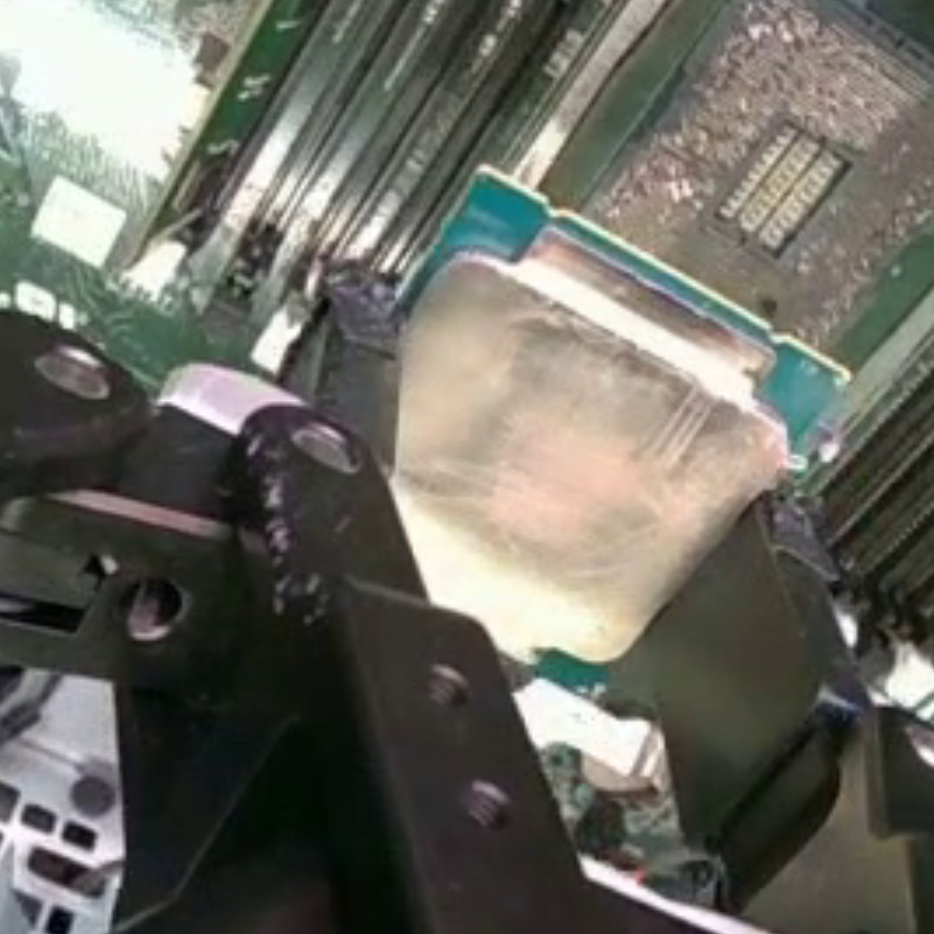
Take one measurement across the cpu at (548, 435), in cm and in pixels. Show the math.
True size ≈ 4.0 cm
Opposite edges: (400, 350), (722, 534)
Size in pixels = √((722 - 400)² + (534 - 350)²) = 371 px
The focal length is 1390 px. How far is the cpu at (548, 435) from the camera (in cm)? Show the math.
Distance = focal length × true size / size in pixels = 1390 × 4.0 / 371 = 15.0 cm
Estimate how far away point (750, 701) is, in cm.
13.5
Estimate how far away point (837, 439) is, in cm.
25.1
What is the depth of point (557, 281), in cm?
13.7
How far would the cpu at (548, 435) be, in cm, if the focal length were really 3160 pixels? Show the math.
Distance = focal length × true size / size in pixels = 3160 × 4.0 / 371 = 34.1 cm
